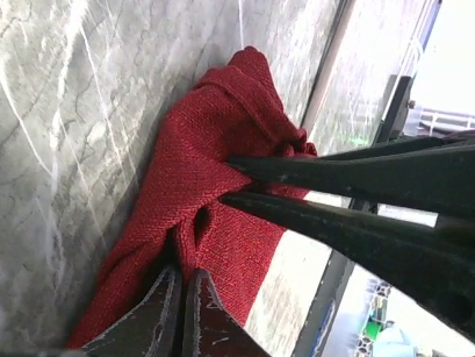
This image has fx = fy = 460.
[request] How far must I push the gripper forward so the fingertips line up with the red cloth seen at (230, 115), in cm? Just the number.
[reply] 3.7
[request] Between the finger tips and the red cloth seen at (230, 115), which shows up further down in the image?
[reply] the finger tips
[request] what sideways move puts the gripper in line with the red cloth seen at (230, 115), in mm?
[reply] right 13
